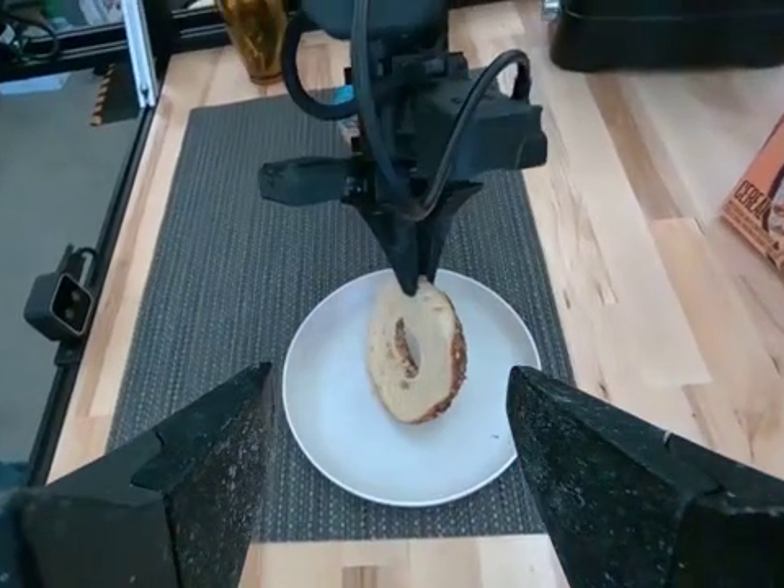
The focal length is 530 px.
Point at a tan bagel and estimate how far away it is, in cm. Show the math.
Position in the image: (415, 340)
Edge pixels: (417, 291), (417, 422)
Apparent size = 422 - 291 = 131 px
Real size: about 9.2 cm
Distance = focal length * real size / apparent size = 530 * 9.2 / 131 = 37.2 cm
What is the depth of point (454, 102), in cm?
27.9
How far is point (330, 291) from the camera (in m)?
0.470
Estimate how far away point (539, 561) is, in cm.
33.0
